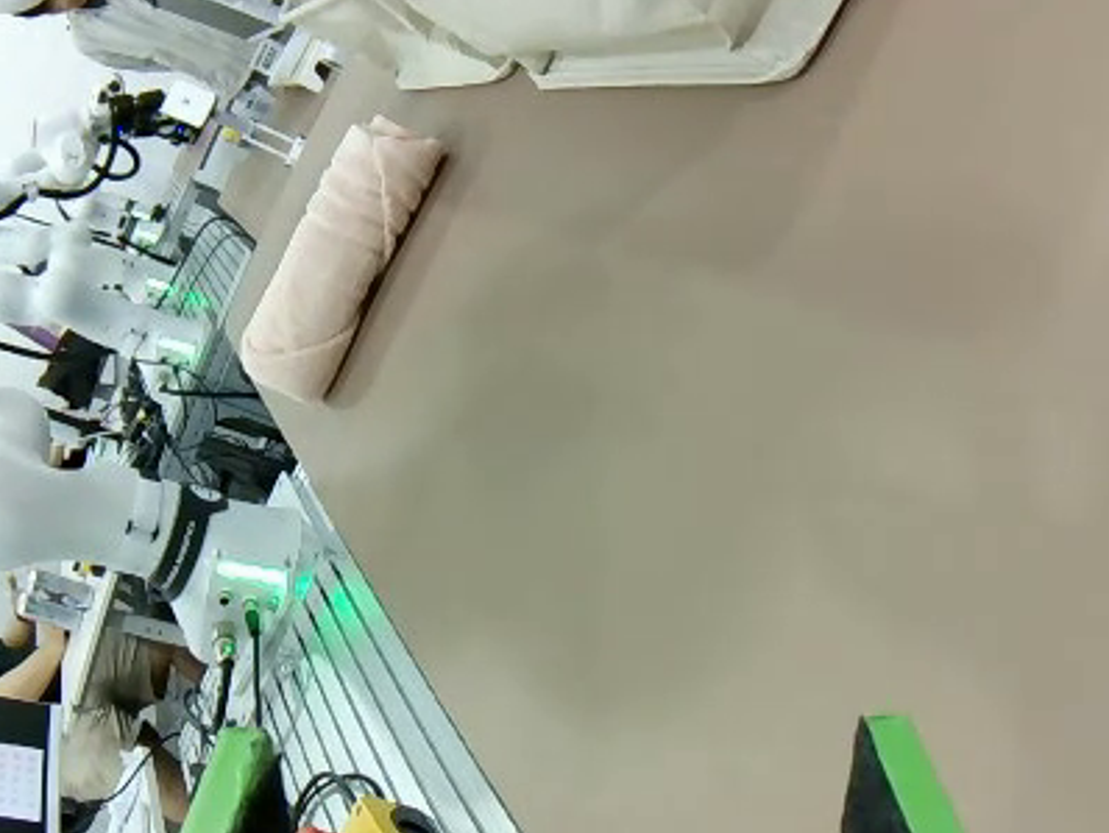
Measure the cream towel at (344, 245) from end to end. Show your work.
Real size ≈ 21.8 cm
Edge pixels: (271, 392), (403, 128)
Apparent size = √((403 − 271)² + (392 − 128)²) = 295 px
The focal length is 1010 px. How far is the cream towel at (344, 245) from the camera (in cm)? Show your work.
Distance from the camera = focal length × real size / apparent size = 1010 × 21.8 / 295 = 74.6 cm
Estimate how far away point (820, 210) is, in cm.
36.4
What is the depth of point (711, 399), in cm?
38.1
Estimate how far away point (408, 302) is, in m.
0.68
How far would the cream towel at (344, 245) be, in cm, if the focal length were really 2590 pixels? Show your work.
Distance from the camera = focal length × real size / apparent size = 2590 × 21.8 / 295 = 191.4 cm
